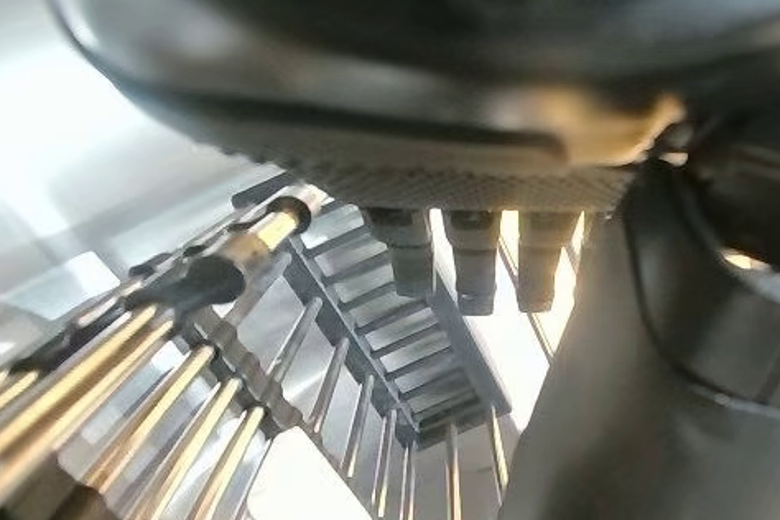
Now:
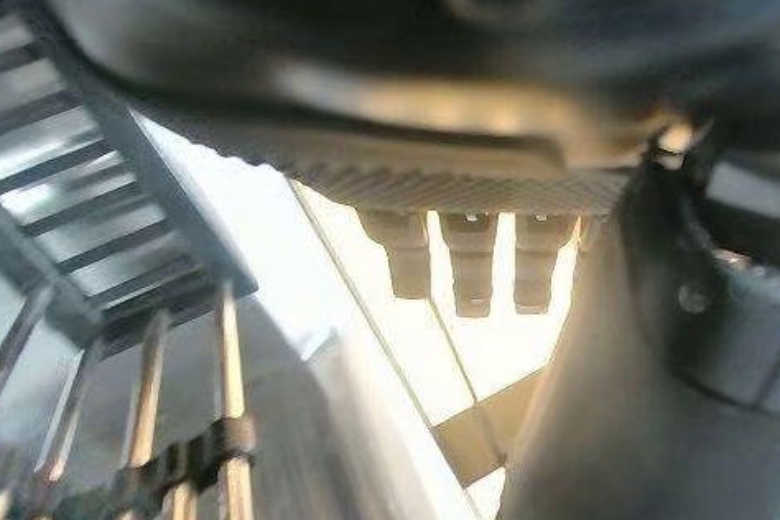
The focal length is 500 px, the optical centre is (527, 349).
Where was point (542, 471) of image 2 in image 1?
on the gripper
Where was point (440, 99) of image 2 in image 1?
moved
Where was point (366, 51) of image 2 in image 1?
on the gripper
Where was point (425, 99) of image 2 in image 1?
moved
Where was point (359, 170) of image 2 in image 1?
on the gripper
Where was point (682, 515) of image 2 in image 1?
on the gripper
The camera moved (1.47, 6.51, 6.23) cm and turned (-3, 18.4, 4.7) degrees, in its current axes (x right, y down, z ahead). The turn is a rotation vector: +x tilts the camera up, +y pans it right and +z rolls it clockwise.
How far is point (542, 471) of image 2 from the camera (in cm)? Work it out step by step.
Same point in image 1: it moves with the camera, so can't triangulate
Depth by eye ≈ 6.8 cm
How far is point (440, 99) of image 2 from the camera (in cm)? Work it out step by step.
Same point in image 1: it moved, so can't triangulate
Depth by eye ≈ 5.2 cm
